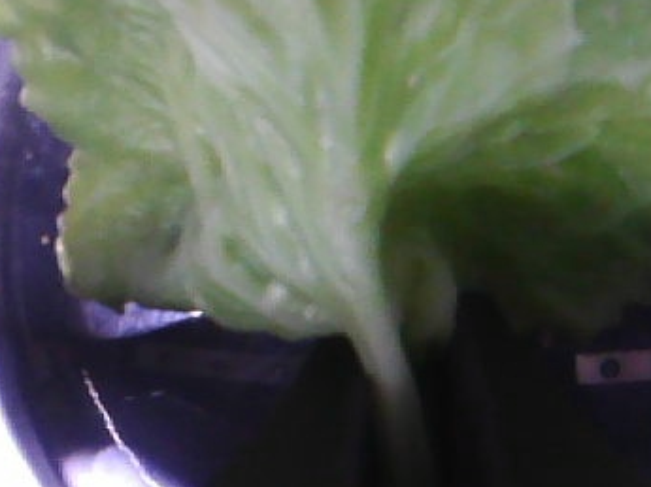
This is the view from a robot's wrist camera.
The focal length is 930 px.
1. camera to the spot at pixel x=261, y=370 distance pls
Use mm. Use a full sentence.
Relative to the camera, the spot at pixel x=261, y=370 sits at a depth of 127 millimetres.
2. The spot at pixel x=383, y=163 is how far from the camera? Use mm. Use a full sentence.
The range from the camera to the spot at pixel x=383, y=163 is 96 millimetres.
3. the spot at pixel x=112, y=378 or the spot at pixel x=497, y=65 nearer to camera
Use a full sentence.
Depth-wise, of the spot at pixel x=112, y=378 and the spot at pixel x=497, y=65, the nearer is the spot at pixel x=497, y=65.
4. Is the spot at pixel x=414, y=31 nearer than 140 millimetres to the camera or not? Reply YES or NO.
YES.
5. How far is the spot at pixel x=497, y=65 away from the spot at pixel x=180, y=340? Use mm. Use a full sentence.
A straight line from the spot at pixel x=497, y=65 to the spot at pixel x=180, y=340 would be 58 millimetres long.
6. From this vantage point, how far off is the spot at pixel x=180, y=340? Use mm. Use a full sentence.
Judging by eye, the spot at pixel x=180, y=340 is 128 millimetres from the camera.
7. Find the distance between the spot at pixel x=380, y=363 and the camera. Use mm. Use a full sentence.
From the lens, the spot at pixel x=380, y=363 is about 99 millimetres away.
